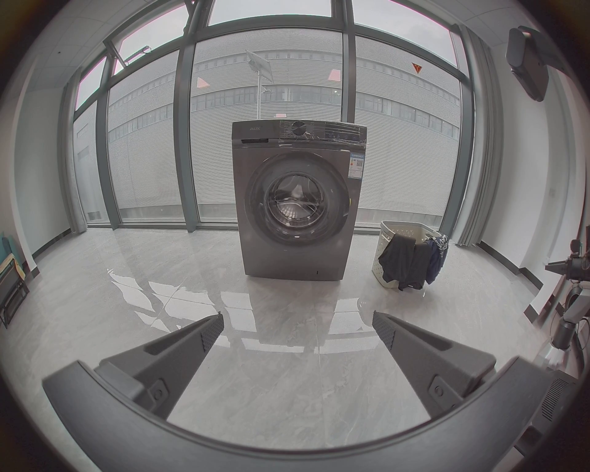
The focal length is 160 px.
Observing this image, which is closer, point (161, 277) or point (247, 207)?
point (247, 207)

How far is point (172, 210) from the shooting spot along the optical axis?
1514mm

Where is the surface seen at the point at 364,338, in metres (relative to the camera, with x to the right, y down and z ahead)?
(0.306, 0.450, 0.591)

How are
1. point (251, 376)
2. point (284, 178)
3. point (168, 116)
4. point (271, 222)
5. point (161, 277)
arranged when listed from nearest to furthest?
point (251, 376) < point (284, 178) < point (271, 222) < point (161, 277) < point (168, 116)

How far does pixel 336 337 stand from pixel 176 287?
3.041ft

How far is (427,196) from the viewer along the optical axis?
4.772 feet

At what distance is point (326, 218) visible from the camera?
757 millimetres

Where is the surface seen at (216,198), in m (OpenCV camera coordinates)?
(-0.783, -0.380, 1.488)

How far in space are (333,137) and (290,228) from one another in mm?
460

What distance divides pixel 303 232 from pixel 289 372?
61.1cm

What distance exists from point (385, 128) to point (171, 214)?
7.806ft

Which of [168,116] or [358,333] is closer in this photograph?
[358,333]

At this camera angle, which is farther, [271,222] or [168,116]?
[168,116]

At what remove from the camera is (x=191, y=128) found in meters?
1.178

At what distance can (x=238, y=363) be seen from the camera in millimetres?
489

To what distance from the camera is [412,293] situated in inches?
32.24

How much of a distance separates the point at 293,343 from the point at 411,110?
6.732ft

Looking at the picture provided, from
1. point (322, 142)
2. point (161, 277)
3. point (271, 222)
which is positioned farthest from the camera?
point (161, 277)

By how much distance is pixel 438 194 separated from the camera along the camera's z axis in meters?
1.437

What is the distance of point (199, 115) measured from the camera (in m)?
1.129

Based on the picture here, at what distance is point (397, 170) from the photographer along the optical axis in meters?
1.350

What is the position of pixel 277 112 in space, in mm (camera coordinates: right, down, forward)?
(-145, -1041, 1141)

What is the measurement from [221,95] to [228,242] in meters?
1.342
